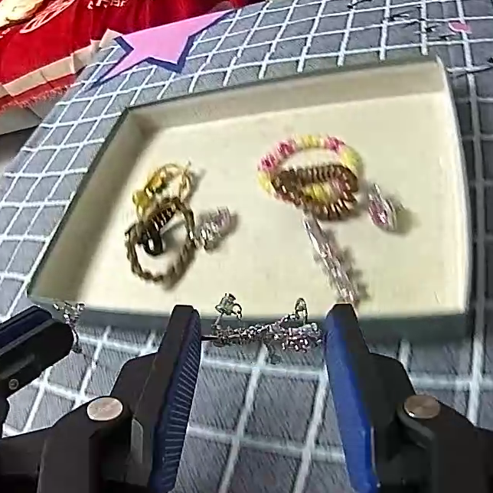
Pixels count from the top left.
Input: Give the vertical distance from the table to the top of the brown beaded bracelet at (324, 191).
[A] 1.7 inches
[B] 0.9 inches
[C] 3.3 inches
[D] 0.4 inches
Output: [B] 0.9 inches
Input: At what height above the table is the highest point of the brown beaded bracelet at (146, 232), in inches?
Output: 0.8 inches
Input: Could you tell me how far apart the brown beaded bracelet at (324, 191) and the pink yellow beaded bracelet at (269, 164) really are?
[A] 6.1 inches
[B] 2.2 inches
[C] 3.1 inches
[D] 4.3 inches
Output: [B] 2.2 inches
